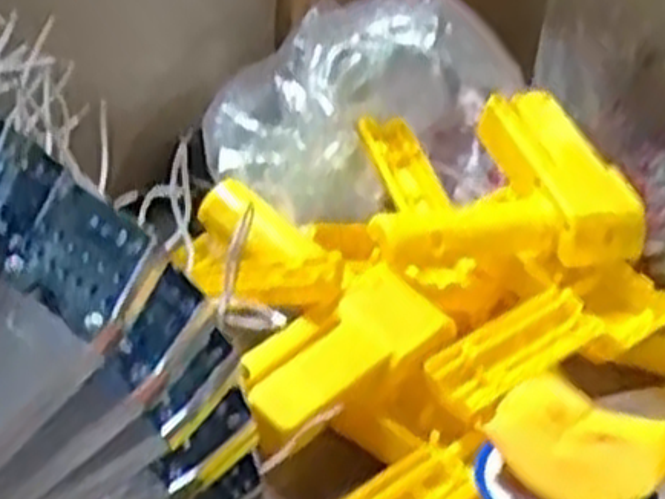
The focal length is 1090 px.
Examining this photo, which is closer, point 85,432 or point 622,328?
point 85,432

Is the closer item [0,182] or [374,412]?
[0,182]

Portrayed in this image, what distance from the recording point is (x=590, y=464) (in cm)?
39.4

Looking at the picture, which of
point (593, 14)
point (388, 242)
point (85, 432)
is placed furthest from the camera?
point (593, 14)

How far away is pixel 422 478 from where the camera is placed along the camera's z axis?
48.0 centimetres

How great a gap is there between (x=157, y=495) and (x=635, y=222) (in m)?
0.296

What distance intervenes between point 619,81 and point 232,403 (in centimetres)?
32.1

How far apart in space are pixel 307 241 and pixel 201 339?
0.188m

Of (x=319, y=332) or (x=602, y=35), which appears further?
(x=602, y=35)

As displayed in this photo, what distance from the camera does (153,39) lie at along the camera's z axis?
705 millimetres

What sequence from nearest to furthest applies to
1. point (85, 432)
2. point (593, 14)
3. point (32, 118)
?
point (85, 432), point (32, 118), point (593, 14)

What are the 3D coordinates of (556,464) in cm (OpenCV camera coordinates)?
(8.0, 7.6, 39.4)

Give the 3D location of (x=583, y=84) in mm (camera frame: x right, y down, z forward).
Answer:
(144, -95, 633)

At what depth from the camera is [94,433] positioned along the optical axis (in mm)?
389

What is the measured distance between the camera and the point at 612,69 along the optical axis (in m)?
0.632

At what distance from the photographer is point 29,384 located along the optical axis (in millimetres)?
387

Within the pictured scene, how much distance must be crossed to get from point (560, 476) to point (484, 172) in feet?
1.070

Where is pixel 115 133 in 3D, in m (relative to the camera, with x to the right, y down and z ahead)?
(-0.143, -0.076, 0.713)

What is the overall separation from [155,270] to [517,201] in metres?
0.271

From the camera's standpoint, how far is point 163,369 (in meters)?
0.390

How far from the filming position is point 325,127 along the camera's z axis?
1.921 feet

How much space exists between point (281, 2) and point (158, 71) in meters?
0.095

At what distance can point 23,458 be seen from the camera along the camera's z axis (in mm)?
382
